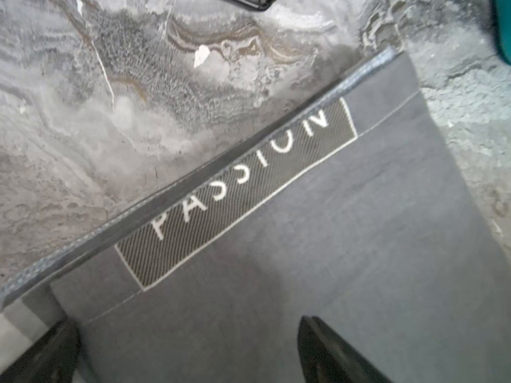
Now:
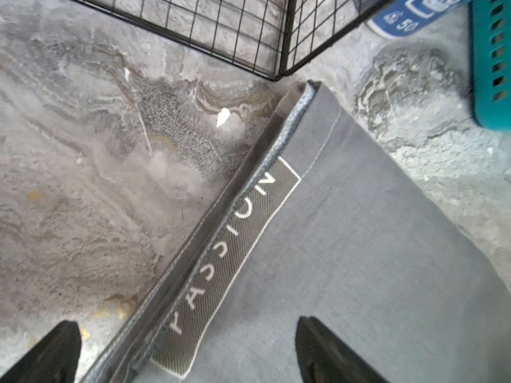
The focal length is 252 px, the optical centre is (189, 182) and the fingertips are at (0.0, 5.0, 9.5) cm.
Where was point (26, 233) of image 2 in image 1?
out of view
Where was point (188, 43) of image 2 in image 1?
out of view
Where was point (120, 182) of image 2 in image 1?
[76, 135]
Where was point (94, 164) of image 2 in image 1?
[42, 113]
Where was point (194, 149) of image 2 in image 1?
[168, 94]
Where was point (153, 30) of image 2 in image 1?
out of view
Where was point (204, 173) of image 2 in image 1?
[181, 122]
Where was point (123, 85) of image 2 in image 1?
[75, 19]
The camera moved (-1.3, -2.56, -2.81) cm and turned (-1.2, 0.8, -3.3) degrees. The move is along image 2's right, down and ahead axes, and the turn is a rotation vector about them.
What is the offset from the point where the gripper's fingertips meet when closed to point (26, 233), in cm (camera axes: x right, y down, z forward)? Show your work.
In image 1: out of view, so can't triangulate
Estimated depth: about 13.0 cm
Right of the camera: about -8.4 cm
Down from the camera: about 2.4 cm
Offset = (right, down, depth) - fingertips = (-8.4, 2.4, 13.0) - (0.0, 5.0, 9.5) = (-8.4, -2.6, 3.5) cm
Between the fingers? no
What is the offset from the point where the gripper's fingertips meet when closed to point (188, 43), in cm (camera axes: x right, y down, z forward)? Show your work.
In image 1: out of view, so can't triangulate
Estimated depth: about 14.5 cm
Right of the camera: about 0.0 cm
Down from the camera: about -7.5 cm
Offset = (right, down, depth) - fingertips = (0.0, -7.5, 14.5) - (0.0, 5.0, 9.5) = (0.0, -12.5, 5.0) cm
Between the fingers? no
